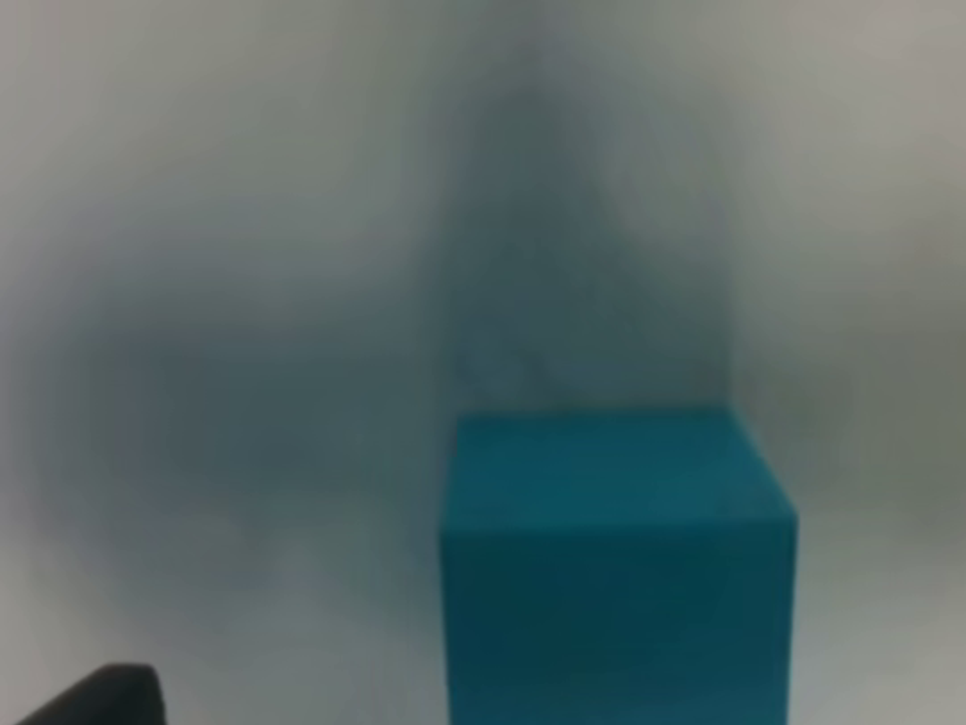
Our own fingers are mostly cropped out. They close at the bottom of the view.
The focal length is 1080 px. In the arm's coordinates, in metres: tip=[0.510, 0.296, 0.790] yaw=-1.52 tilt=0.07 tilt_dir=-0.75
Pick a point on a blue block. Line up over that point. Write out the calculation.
Blue block: at (620, 545)
Where the gripper would land: (608, 684)
Offset right in the image ≈ 0.001 m
Offset up in the image ≈ 0.018 m
Image right, in the arm's axes = (cos(yaw), sin(yaw)) = (cos(-1.52), sin(-1.52)) = (0.051, -0.999)
Image up, in the arm's axes = (-sin(yaw), cos(yaw)) = (0.999, 0.051)
Move = offset right × image right + offset up × image up = 0.001 × (0.051, -0.999) + 0.018 × (0.999, 0.051) = (0.018, 0.000) m
Target = tip + move = (0.510, 0.296) + (0.018, 0.000) = (0.528, 0.296) m
Distance to move = √(0.018² + 0.000²) = 0.018 m
Lined up before the move (within 0.02 m)? 0.018 < 0.02, so yes
